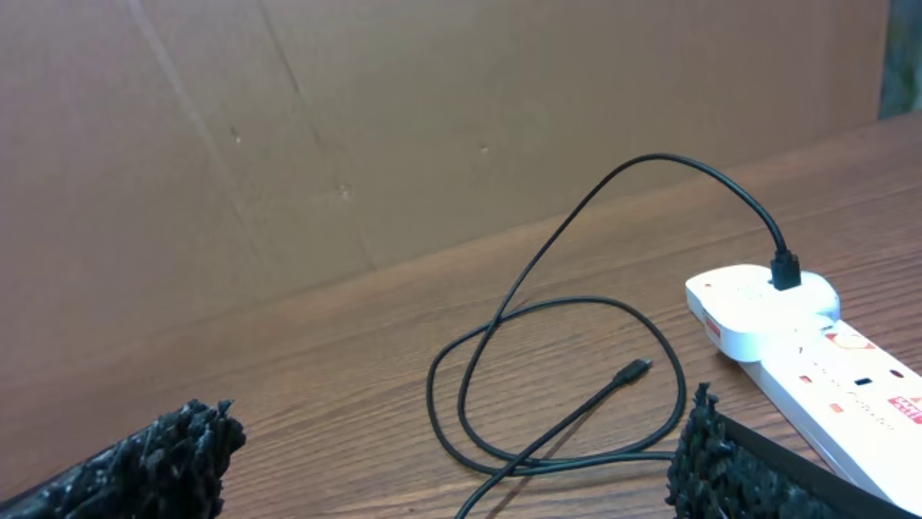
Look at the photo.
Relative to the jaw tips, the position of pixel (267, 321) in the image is higher.
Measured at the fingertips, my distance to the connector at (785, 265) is 0.269 meters.
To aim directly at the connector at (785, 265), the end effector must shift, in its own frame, down.
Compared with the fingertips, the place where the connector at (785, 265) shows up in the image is higher.
